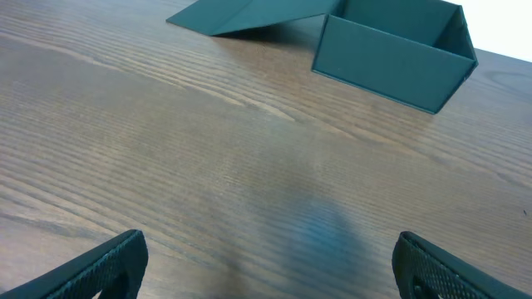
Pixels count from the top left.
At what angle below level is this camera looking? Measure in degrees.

50

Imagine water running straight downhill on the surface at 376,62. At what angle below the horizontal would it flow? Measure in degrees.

88

